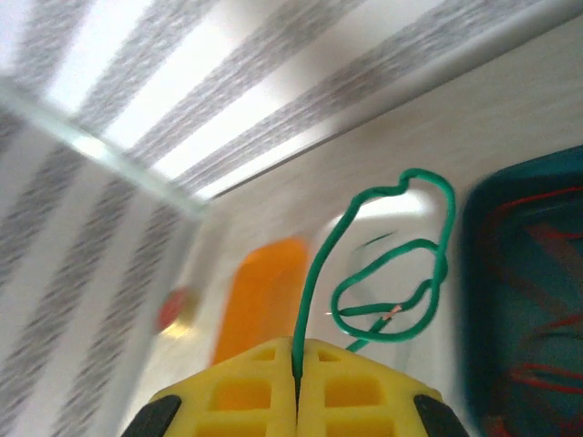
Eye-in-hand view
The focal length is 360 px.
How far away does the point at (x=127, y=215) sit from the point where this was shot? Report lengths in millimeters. 898 mm
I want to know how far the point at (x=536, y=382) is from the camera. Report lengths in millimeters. 284 mm
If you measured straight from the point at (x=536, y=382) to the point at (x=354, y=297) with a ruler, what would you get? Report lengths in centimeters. 21.1 cm
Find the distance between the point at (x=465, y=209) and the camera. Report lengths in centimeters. 34.3 cm
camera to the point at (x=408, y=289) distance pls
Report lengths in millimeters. 409 mm
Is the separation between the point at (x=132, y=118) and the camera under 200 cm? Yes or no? yes
